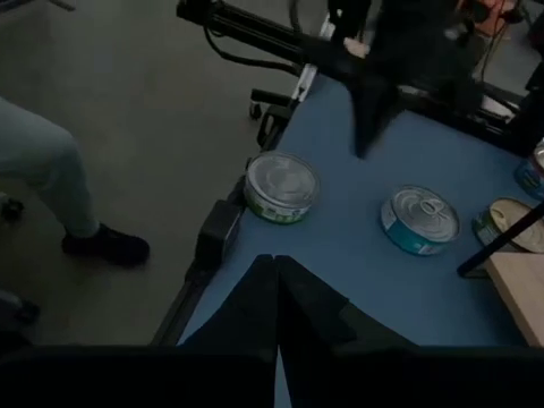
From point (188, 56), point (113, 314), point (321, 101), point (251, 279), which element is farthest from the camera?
point (188, 56)

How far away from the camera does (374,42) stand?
0.351 m

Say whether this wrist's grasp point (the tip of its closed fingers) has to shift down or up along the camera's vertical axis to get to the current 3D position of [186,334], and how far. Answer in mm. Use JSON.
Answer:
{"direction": "down", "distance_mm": 91}

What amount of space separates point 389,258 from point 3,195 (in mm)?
1225

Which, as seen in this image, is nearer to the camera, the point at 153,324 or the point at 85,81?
the point at 153,324

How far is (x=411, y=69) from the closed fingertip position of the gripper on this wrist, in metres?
0.295

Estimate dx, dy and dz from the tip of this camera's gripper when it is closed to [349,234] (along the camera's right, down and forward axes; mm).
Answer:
(86, 15, 319)

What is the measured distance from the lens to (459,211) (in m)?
0.508

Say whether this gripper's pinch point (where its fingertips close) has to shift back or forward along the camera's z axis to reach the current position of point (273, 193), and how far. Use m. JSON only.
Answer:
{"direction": "forward", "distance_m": 0.285}

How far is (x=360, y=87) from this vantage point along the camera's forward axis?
14.41 inches

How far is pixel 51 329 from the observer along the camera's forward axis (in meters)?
1.003

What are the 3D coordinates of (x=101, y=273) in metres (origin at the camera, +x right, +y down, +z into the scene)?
(-0.551, 0.225, 1.147)

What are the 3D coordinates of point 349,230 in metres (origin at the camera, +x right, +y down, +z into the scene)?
(0.088, 0.031, 0.433)

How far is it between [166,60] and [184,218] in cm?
104.7

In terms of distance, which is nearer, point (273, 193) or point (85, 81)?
point (273, 193)

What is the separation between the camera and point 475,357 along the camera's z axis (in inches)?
1.45

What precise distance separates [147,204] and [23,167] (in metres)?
0.692

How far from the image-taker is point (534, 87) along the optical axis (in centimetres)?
60.8

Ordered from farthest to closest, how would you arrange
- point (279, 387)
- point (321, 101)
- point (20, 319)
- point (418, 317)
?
point (20, 319), point (321, 101), point (418, 317), point (279, 387)

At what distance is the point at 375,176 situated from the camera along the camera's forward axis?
50.6 centimetres

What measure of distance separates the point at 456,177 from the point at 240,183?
0.334 meters

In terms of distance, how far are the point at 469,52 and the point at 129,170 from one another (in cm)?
132.7

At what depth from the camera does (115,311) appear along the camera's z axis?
1.088 m

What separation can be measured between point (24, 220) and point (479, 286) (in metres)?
1.305

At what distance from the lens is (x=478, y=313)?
410 mm

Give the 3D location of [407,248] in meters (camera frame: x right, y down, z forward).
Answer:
(0.151, 0.051, 0.430)
